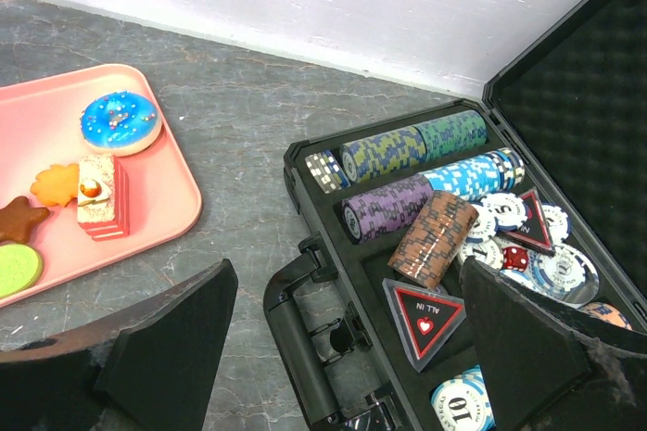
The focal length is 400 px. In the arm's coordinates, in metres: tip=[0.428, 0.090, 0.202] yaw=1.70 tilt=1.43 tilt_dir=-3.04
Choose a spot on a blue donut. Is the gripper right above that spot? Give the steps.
Blue donut: pixel (120, 120)
Going straight down, the gripper lands at: (316, 363)
Error right in the image ≈ -0.186 m
Error up in the image ≈ 0.204 m
Image right, in the arm's axes = (cos(yaw), sin(yaw)) = (cos(1.70), sin(1.70)) = (-0.129, 0.992)
Image up, in the arm's axes = (-sin(yaw), cos(yaw)) = (-0.992, -0.129)
Move = error right × image right + error up × image up = -0.186 × (-0.129, 0.992) + 0.204 × (-0.992, -0.129) = (-0.178, -0.211) m
Goal = tip + move = (0.428, 0.090) + (-0.178, -0.211) = (0.250, -0.121) m
Distance to move = √((-0.178)² + (-0.211)²) = 0.276 m
Lined up (within 0.02 m)? 0.276 ≥ 0.02, so no
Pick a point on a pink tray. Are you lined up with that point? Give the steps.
Pink tray: pixel (19, 118)
Going straight down, the gripper lands at: (316, 363)
Error right in the image ≈ -0.291 m
Error up in the image ≈ 0.219 m
Image right, in the arm's axes = (cos(yaw), sin(yaw)) = (cos(1.70), sin(1.70)) = (-0.129, 0.992)
Image up, in the arm's axes = (-sin(yaw), cos(yaw)) = (-0.992, -0.129)
Move = error right × image right + error up × image up = -0.291 × (-0.129, 0.992) + 0.219 × (-0.992, -0.129) = (-0.180, -0.317) m
Goal = tip + move = (0.428, 0.090) + (-0.180, -0.317) = (0.248, -0.227) m
Distance to move = √((-0.180)² + (-0.317)²) = 0.365 m
Lined up (within 0.02 m)? 0.365 ≥ 0.02, so no
